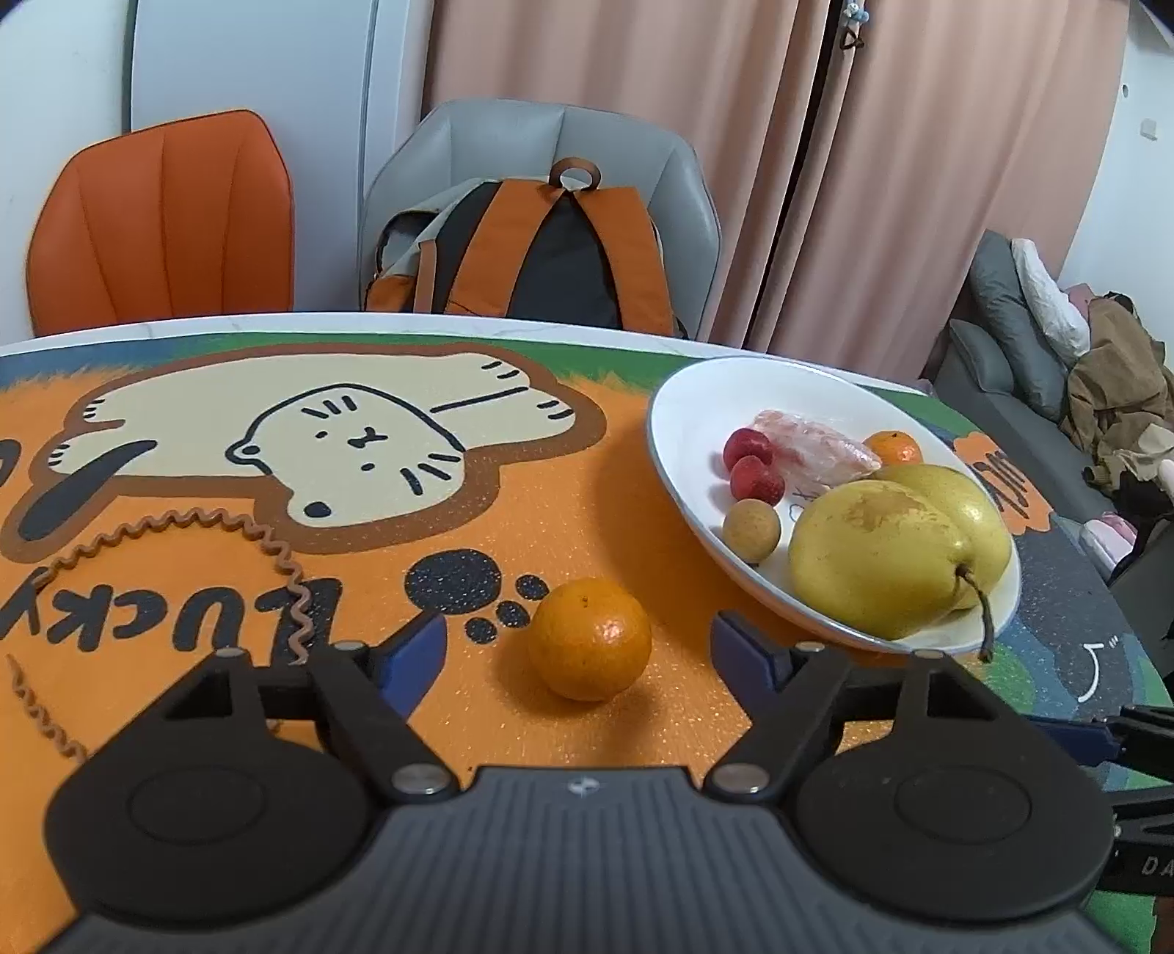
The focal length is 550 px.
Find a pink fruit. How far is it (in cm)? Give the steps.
Location: (752, 478)
Edge pixels: (730, 475), (784, 484)
Size in pixels = sqrt((784 - 730)**2 + (484 - 475)**2) = 55 px
Real size ~ 2.6 cm
Distance = focal length * real size / size in pixels = 550 * 2.6 / 55 = 26.0 cm
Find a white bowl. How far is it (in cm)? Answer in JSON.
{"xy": [711, 398], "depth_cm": 28.6}
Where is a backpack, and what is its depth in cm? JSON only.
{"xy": [532, 249], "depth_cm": 58.6}
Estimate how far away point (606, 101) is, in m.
1.114
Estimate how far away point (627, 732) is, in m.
0.170
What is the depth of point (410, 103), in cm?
87.8
